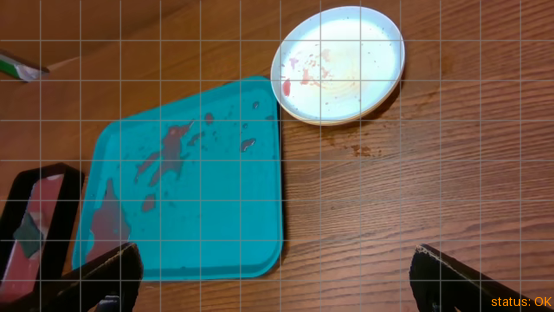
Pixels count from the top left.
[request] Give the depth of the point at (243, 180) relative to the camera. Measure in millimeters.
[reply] 416 mm
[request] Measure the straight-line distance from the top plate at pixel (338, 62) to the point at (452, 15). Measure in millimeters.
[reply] 158 mm
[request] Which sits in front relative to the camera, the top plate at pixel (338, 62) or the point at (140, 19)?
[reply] the top plate at pixel (338, 62)
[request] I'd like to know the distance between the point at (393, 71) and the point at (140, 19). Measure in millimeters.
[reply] 622 mm
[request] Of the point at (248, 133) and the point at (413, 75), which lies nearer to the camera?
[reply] the point at (413, 75)
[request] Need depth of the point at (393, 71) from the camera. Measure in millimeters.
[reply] 359 mm
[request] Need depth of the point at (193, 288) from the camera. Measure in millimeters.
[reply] 395 mm
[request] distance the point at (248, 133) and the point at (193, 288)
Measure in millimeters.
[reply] 239 mm
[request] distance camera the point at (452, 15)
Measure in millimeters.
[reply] 369 mm
